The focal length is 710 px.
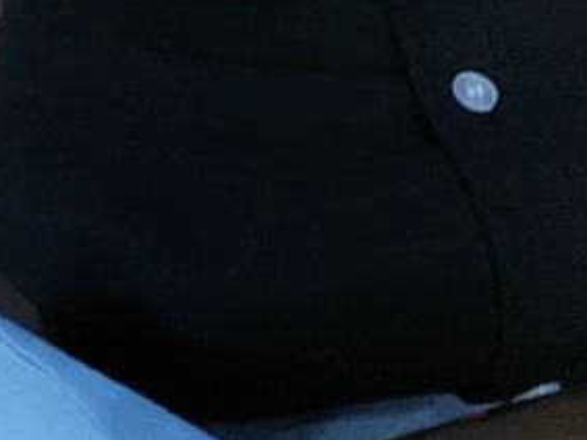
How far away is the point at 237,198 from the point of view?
0.138 metres

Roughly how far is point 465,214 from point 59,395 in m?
0.105

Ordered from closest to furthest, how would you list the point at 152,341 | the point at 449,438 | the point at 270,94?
the point at 152,341, the point at 270,94, the point at 449,438

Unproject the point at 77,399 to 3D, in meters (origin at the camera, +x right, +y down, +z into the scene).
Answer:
(-0.052, 0.043, 0.160)

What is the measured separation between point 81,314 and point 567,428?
175 millimetres

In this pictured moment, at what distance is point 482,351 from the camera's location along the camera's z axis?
0.429 ft

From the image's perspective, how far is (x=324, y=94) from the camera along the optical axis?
161mm

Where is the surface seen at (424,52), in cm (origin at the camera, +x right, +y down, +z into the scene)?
(3.2, -4.1, 16.7)

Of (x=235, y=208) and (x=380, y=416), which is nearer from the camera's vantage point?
(x=235, y=208)

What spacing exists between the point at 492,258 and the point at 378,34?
0.071m

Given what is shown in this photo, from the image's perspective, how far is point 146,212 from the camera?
134 millimetres

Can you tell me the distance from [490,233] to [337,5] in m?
0.078

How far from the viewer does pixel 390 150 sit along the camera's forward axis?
14.8cm

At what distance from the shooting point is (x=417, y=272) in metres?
0.129

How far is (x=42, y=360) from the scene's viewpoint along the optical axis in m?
0.163

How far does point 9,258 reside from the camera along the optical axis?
0.130m

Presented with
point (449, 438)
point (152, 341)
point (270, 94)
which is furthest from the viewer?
point (449, 438)

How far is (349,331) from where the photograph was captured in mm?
128

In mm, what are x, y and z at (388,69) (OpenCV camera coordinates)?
(23, -37, 167)

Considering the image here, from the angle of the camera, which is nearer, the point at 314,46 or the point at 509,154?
the point at 509,154

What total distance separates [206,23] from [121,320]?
0.080 metres

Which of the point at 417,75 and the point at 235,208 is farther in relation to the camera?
the point at 417,75
